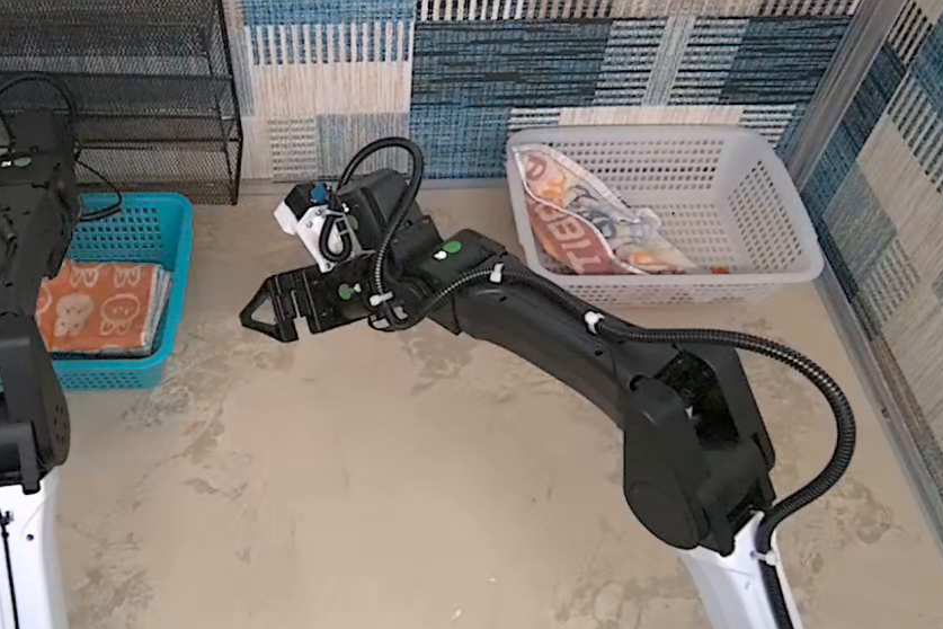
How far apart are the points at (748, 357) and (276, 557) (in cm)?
61.3
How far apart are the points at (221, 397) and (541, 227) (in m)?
0.466
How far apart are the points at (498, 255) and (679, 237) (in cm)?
55.0
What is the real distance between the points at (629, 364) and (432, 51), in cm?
63.0
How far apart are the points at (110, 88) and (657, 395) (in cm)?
83.9
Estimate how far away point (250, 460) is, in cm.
97.1
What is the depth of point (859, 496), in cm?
92.4
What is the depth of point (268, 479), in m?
0.945
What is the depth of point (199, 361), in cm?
104.4
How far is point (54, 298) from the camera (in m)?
1.061
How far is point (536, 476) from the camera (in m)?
0.939
